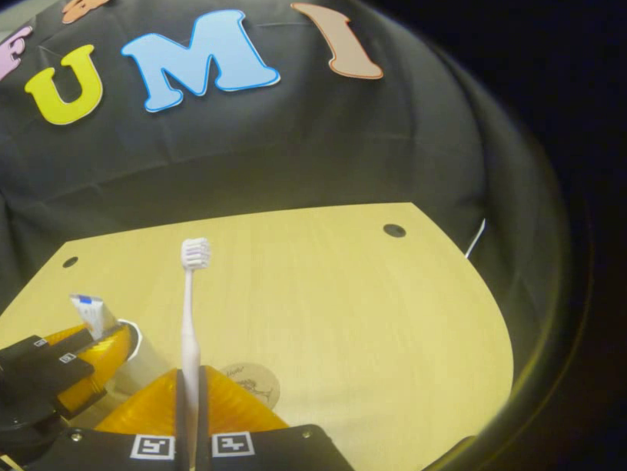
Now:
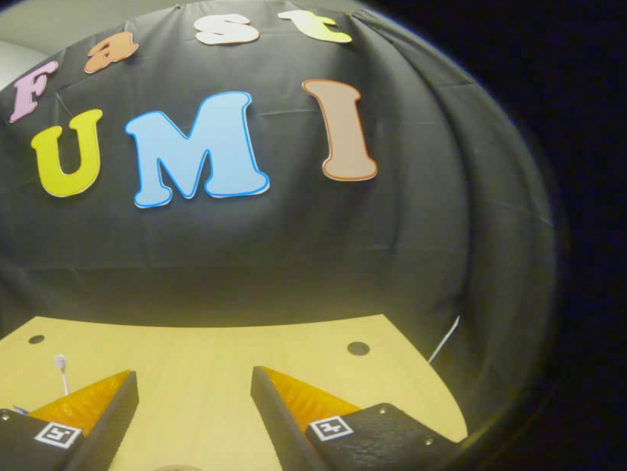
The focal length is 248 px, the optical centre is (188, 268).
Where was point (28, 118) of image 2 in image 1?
[15, 72]
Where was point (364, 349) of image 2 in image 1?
[400, 231]
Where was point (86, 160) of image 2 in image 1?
[87, 86]
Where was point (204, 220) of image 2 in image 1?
[220, 112]
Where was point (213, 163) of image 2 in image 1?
[220, 64]
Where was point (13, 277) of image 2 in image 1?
[35, 214]
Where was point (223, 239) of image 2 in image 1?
[243, 130]
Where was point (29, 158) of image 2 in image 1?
[26, 102]
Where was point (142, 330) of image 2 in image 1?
[176, 229]
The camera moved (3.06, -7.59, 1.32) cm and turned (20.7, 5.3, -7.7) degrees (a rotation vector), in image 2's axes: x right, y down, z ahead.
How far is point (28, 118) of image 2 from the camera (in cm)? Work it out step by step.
Match in image 1: (15, 72)
Lens distortion: too large to triangulate
Depth ~ 67.5 cm
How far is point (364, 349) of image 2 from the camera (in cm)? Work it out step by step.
Match in image 1: (400, 231)
Lens distortion: too large to triangulate
Depth ~ 40.5 cm
